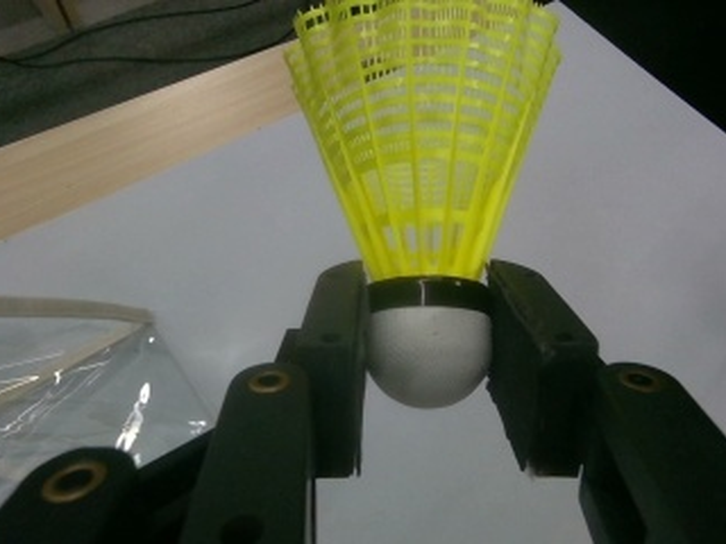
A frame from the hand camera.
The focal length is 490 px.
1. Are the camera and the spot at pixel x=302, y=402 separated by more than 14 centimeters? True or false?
False.
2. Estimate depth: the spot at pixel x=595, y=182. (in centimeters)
Around 44.0 centimeters.
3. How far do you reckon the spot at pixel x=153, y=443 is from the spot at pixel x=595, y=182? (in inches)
Around 16.1 inches.
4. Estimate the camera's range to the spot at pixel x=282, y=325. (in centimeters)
Around 34.2 centimeters.
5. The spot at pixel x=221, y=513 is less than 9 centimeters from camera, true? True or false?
True.
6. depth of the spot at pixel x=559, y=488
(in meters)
Around 0.312 meters.
